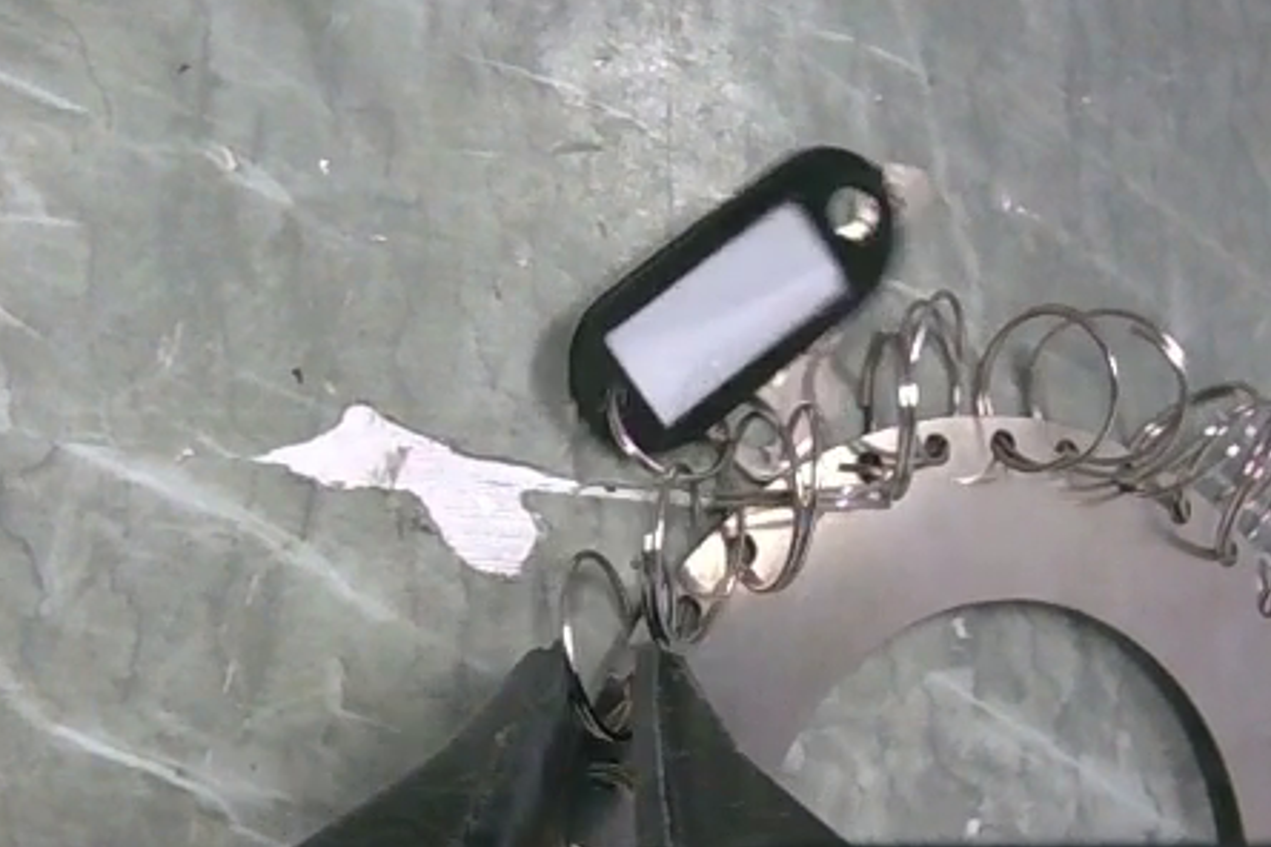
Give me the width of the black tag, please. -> 0.9 inches
